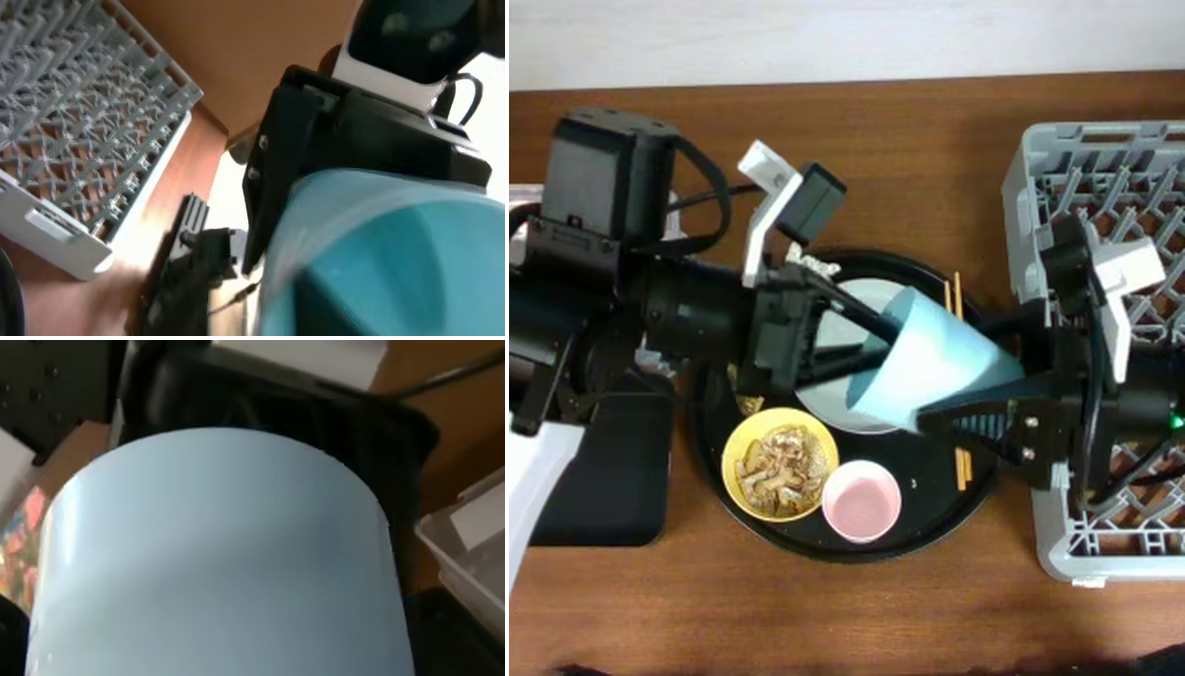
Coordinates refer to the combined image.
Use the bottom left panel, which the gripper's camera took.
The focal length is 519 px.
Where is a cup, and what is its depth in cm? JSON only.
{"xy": [217, 648], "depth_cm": 6.8}
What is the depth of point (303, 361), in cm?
15.6
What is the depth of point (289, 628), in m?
0.070
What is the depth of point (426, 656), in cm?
64.1
